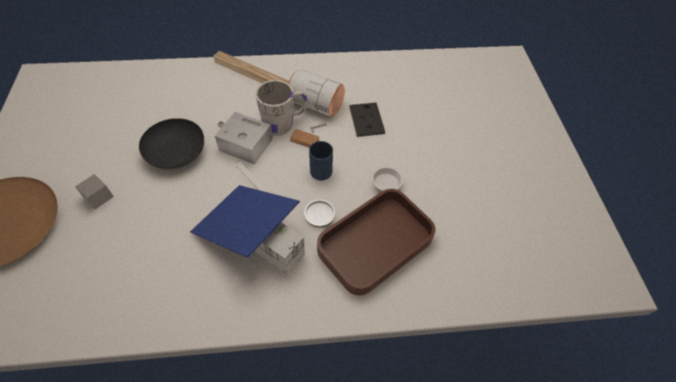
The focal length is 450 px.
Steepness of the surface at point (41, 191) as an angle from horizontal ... 25 degrees
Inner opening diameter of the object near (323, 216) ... 52 mm
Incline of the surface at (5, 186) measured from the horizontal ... 26 degrees
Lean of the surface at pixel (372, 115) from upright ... 90 degrees
